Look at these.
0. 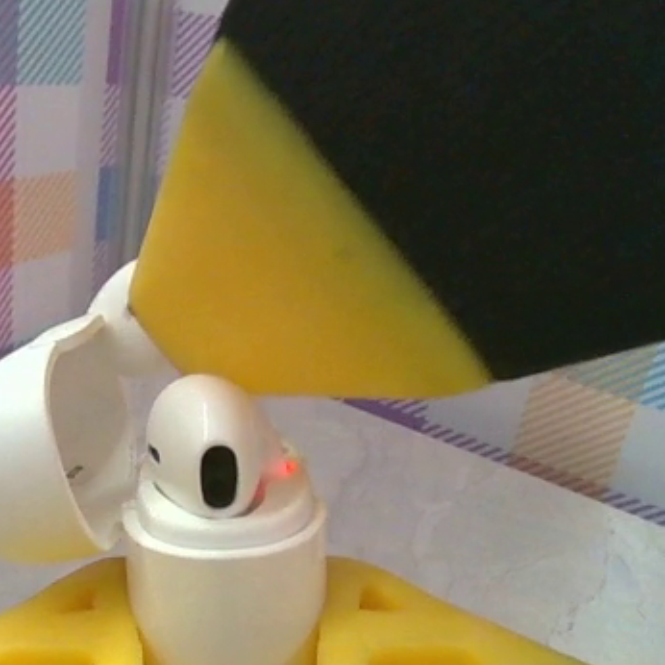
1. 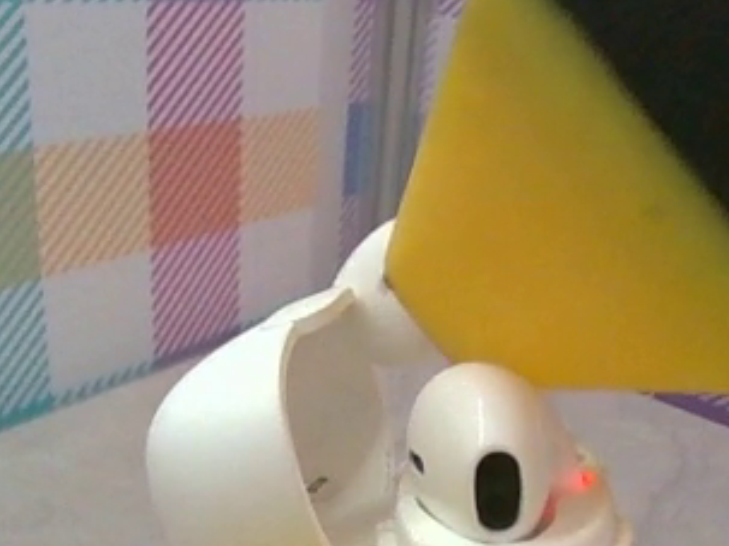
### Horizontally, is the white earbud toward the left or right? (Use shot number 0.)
Left.

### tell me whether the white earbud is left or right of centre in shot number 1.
Right.

